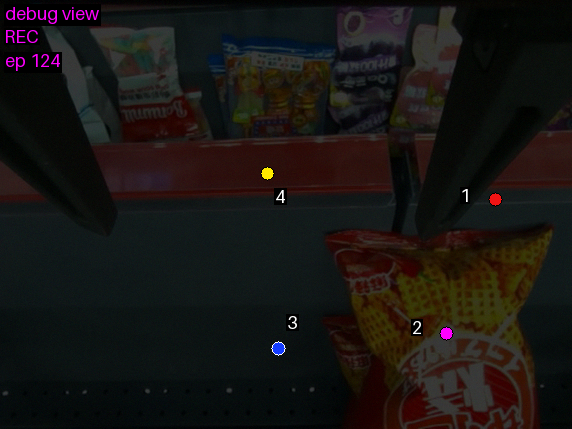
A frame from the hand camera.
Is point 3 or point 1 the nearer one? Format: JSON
{"estimate": "point 1"}
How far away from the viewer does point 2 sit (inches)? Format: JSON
{"estimate_in": 9.4}
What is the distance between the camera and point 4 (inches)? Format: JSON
{"estimate_in": 10.1}
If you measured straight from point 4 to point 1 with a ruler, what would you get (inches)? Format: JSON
{"estimate_in": 6.1}
